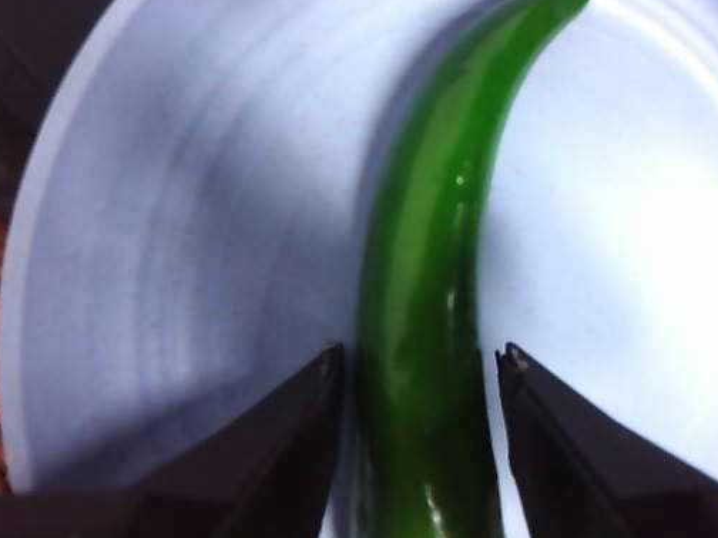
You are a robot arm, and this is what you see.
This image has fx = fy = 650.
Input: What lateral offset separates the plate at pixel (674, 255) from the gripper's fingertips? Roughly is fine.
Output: 68 mm to the right
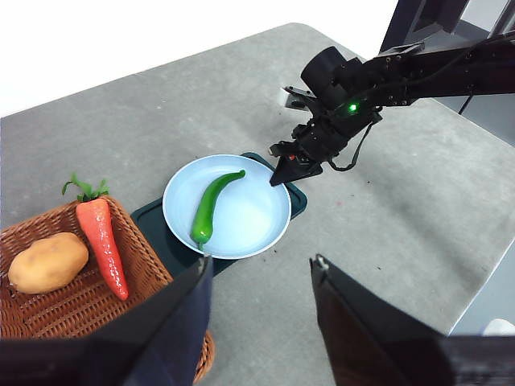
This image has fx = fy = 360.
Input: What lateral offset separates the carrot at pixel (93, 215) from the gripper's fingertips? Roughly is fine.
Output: 223 mm to the left
